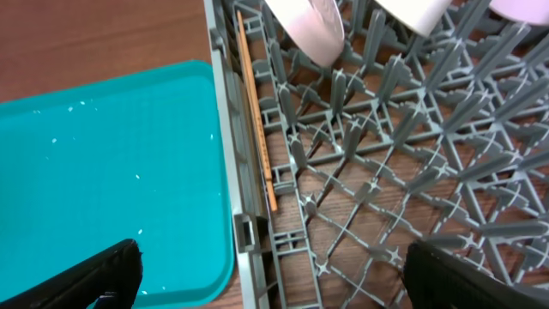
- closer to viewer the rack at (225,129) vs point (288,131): rack at (225,129)
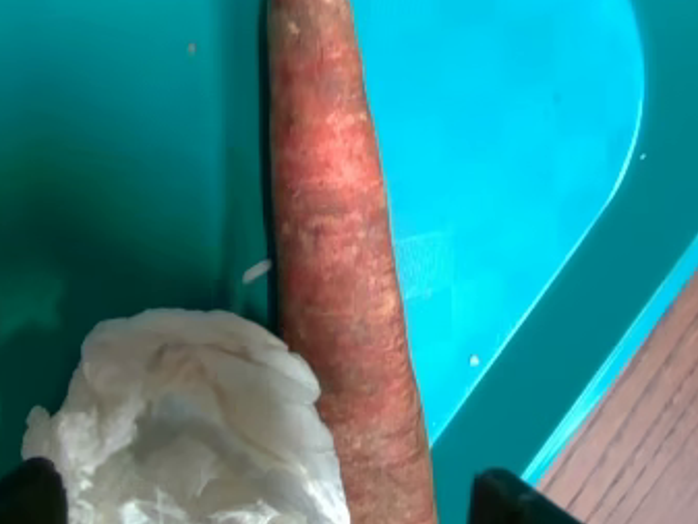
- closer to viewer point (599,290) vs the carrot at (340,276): carrot at (340,276)
